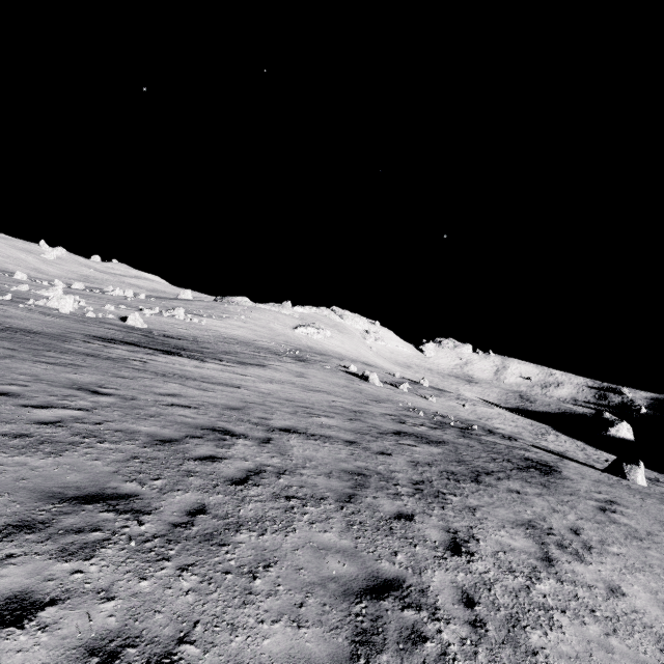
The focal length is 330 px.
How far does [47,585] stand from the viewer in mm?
3238

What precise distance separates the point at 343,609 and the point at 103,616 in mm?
2485

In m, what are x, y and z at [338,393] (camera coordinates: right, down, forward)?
(0.45, 4.09, 22.02)

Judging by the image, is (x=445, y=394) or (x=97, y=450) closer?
(x=97, y=450)

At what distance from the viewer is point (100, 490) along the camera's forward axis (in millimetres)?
4934

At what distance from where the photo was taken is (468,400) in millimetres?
46562

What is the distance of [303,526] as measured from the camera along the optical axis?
5.37 metres

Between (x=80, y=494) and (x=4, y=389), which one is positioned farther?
(x=4, y=389)

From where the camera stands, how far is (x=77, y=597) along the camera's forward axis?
3.20m

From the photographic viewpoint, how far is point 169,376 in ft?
45.4

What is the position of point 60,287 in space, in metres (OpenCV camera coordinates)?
(-30.06, -4.89, 36.78)

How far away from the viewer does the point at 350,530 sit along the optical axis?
5605mm

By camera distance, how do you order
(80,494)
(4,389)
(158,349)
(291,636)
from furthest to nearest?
1. (158,349)
2. (4,389)
3. (80,494)
4. (291,636)

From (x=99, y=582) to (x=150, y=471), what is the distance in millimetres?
2537

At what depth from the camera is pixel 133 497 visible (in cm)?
497

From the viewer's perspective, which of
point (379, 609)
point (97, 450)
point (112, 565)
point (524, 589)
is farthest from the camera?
point (97, 450)

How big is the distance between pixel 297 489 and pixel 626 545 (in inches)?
347

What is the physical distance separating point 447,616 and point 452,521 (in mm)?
3036

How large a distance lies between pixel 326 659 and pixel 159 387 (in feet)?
34.0

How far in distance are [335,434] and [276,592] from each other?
7686 mm

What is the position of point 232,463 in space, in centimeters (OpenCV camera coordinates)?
(-210, 279, 705)

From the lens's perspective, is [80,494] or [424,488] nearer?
[80,494]

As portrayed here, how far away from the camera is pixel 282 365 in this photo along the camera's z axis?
99.1 ft
